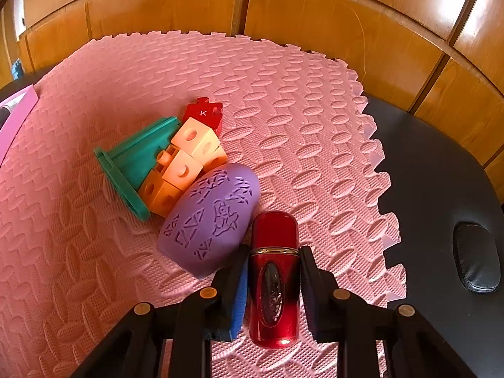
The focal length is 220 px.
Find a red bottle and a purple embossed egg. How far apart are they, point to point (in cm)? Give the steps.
Red bottle: pixel (273, 259), depth ≈ 10.4 cm
Purple embossed egg: pixel (208, 222), depth ≈ 10.4 cm
Gap across the image ≈ 3.7 cm
Depth gap = 10.4 - 10.4 = 0.0 cm
Total distance = sqrt(gap across the image^2 + depth gap^2) = sqrt(3.7^2 + 0.0^2) = 3.7 cm
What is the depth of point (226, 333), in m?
0.063
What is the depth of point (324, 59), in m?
0.313
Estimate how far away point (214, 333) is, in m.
0.063
